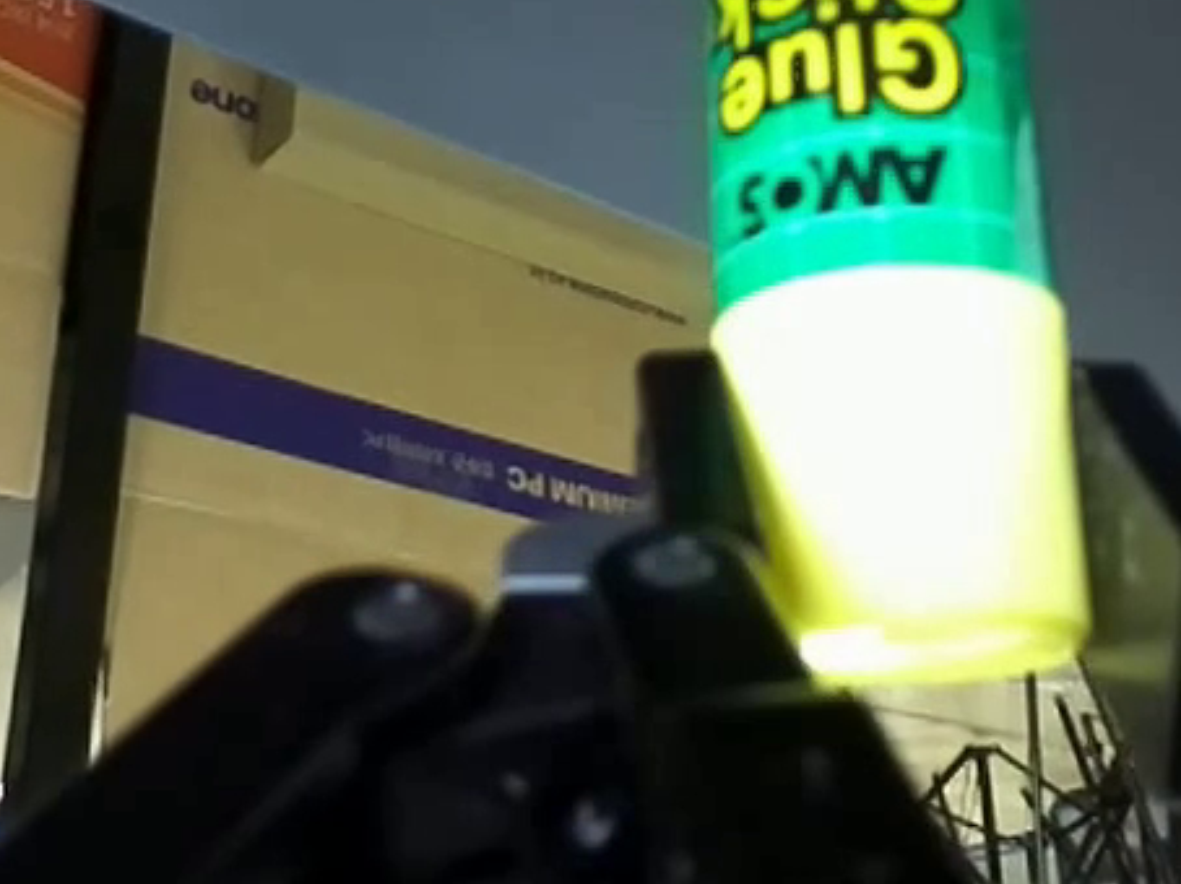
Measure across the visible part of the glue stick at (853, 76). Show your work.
Physical size ~ 2.8 cm
Edge pixels: (712, 91), (1025, 58)
Size in the image = sqrt((1025 - 712)**2 + (91 - 58)**2) = 315 px
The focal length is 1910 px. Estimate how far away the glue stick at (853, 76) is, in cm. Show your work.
Depth = focal length * physical size / size in the image = 1910 * 2.8 / 315 = 17.0 cm
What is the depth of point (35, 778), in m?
1.143
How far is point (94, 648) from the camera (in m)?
1.199
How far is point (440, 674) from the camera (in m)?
0.115
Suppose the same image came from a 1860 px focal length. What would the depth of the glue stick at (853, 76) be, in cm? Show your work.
Depth = focal length * physical size / size in the image = 1860 * 2.8 / 315 = 16.5 cm
